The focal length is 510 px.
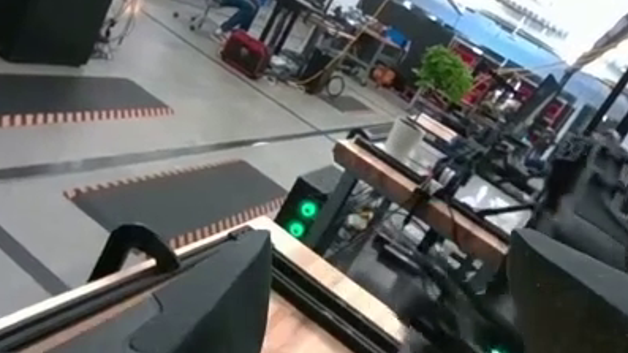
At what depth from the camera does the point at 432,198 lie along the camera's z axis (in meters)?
1.807

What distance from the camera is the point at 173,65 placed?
4831 millimetres

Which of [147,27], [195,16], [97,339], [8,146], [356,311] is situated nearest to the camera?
[97,339]

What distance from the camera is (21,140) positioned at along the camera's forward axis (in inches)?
102.30

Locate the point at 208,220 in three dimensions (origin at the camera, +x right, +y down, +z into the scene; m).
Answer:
(-0.553, 0.232, 2.753)

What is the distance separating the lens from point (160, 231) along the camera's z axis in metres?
2.451

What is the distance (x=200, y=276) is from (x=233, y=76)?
5488 mm

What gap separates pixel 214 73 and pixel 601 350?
5373 millimetres

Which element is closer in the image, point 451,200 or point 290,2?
point 451,200

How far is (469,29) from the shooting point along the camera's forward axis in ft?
16.225

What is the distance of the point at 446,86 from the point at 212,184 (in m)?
1.639

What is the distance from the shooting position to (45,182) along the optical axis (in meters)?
2.374

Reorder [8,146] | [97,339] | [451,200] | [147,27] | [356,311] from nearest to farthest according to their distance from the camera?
1. [97,339]
2. [356,311]
3. [451,200]
4. [8,146]
5. [147,27]

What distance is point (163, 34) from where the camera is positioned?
550.5cm

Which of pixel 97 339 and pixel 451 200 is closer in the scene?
pixel 97 339

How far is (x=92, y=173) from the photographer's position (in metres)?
2.619

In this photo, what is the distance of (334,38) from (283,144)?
70.41 inches

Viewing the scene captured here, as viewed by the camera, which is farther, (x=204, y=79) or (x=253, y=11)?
(x=253, y=11)

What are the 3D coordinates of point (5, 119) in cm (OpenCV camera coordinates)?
(-156.1, -29.1, 269.0)

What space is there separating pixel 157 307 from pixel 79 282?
207.5cm

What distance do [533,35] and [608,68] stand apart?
0.737m

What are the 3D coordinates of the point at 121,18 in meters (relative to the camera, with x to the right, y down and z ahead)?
(-1.790, -1.476, 4.856)

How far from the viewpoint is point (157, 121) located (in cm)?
357.6
